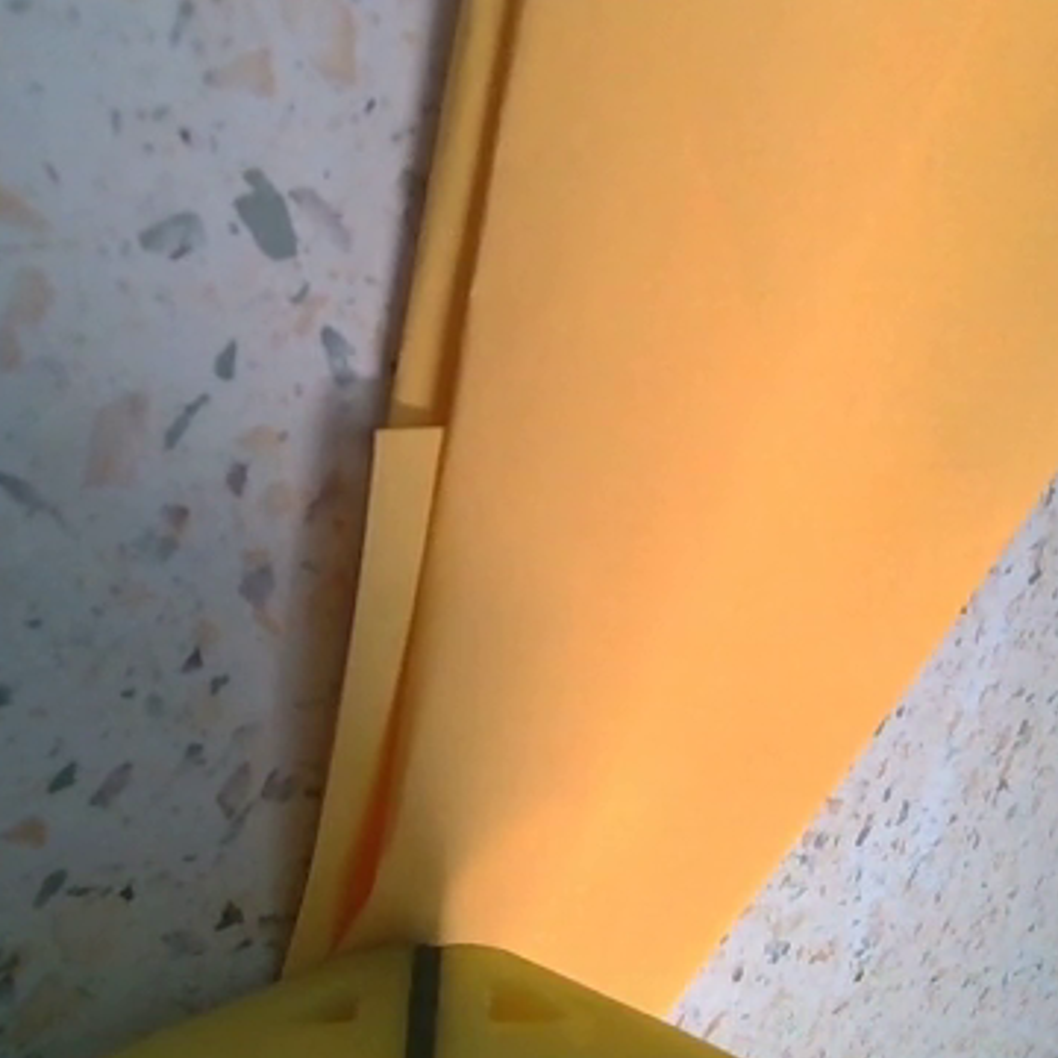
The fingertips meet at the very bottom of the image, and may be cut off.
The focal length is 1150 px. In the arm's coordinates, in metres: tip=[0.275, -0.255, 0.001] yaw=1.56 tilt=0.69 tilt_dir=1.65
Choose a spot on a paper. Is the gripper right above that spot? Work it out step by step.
Paper: pixel (786, 415)
Where the gripper would land: (406, 999)
Offset right in the image ≈ 0.038 m
Offset up in the image ≈ 0.044 m
Image right, in the arm's axes = (cos(yaw), sin(yaw)) = (cos(1.56), sin(1.56)) = (0.011, 1.000)
Image up, in the arm's axes = (-sin(yaw), cos(yaw)) = (-1.000, 0.011)
Move = offset right × image right + offset up × image up = 0.038 × (0.011, 1.000) + 0.044 × (-1.000, 0.011) = (-0.044, 0.038) m
Target = tip + move = (0.275, -0.255) + (-0.044, 0.038) = (0.231, -0.217) m
Length of the move = √((-0.044)² + 0.038²) = 0.058 m
Lined up (within 0.02 m)? 0.058 ≥ 0.02, so no
